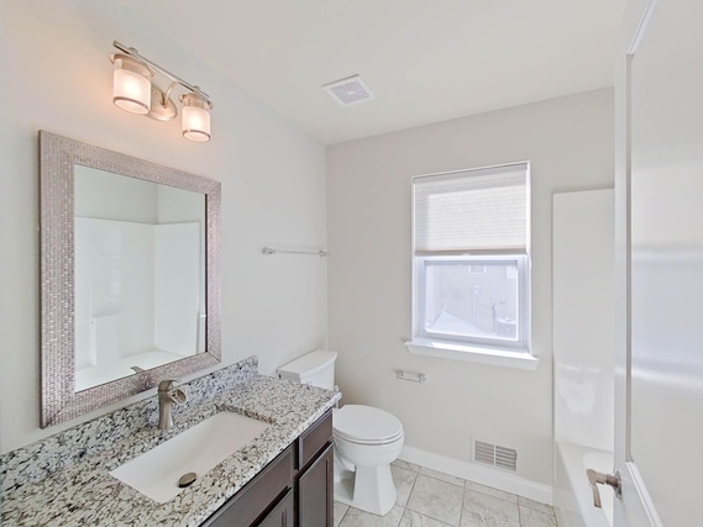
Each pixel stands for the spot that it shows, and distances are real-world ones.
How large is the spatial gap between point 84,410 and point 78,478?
202mm

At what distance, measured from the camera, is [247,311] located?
1729mm

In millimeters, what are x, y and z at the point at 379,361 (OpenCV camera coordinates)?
(227, 754, 2292)

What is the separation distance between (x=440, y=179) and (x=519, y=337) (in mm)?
1195

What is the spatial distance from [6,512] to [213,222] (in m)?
1.12

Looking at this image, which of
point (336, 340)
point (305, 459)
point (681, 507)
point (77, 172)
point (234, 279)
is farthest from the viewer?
point (336, 340)

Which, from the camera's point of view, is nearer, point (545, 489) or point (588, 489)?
point (588, 489)

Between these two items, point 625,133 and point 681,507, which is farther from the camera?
point 625,133

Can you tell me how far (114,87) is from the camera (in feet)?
3.51

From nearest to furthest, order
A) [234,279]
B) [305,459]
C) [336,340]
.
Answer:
[305,459]
[234,279]
[336,340]

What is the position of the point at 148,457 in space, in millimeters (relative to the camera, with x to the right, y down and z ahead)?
(-703, 677, 1065)

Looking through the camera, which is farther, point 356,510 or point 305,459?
point 356,510

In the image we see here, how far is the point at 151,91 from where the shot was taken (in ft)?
3.94

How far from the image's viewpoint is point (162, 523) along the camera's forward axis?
75 centimetres

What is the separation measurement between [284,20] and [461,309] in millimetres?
1923

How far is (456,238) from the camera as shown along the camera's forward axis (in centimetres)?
207

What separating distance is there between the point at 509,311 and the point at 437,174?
41.8 inches

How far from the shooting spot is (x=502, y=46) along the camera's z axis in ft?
4.47

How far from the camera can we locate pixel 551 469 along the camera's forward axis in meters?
1.78

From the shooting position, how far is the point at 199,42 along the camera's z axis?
1373 mm

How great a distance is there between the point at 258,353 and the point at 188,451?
0.64 meters

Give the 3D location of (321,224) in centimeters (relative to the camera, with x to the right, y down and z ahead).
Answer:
(-23, -32, 244)

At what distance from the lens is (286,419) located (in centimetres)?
124
